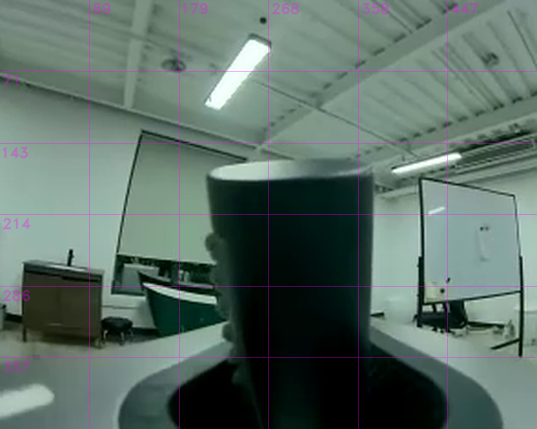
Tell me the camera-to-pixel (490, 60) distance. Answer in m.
1.76 m.
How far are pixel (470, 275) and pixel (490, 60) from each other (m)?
About 1.94 m, straight-line.
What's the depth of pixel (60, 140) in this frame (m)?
3.10 m or so.
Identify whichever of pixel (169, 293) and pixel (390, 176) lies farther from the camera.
Pixel (390, 176) is more distant.
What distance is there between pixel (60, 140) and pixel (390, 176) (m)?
Estimated: 5.43 m.
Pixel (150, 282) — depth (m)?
Looks like 3.58 m.
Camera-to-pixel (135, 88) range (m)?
3.12 m from the camera.
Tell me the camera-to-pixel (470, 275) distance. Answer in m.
Roughly 1.71 m.
